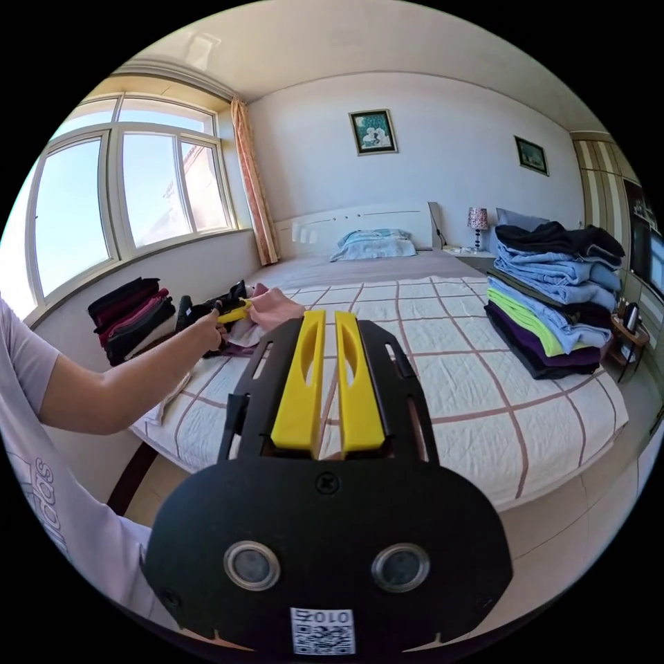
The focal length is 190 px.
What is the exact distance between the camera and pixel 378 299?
79.2 centimetres

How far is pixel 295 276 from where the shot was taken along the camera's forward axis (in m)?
1.407

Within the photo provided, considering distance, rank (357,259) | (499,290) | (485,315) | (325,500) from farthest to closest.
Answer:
(357,259) > (485,315) > (499,290) > (325,500)

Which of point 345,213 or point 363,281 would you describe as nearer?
point 363,281

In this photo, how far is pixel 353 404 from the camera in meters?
0.071

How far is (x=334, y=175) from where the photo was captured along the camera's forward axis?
1642 mm

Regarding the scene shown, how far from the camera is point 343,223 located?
1889 mm

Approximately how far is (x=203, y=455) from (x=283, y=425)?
1.396 feet

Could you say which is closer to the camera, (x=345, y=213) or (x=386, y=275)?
(x=386, y=275)

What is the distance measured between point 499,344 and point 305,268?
4.872 feet

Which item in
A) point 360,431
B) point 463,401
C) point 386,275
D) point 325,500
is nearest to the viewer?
point 325,500

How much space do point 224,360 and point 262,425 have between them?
594 mm

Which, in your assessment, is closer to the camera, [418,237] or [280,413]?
[280,413]

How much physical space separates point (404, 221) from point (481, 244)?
0.971 metres

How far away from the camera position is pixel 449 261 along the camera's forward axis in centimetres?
125.1

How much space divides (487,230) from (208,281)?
289.4cm

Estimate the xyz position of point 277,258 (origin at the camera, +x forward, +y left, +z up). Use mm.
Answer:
(2045, 626, 911)

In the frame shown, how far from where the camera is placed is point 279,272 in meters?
1.627

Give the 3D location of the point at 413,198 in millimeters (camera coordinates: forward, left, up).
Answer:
(1663, -873, 1511)

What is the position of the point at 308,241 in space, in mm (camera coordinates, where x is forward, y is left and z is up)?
(2032, 273, 1106)

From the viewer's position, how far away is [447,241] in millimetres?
1814

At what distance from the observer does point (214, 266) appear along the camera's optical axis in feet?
4.613

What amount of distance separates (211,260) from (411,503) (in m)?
1.834
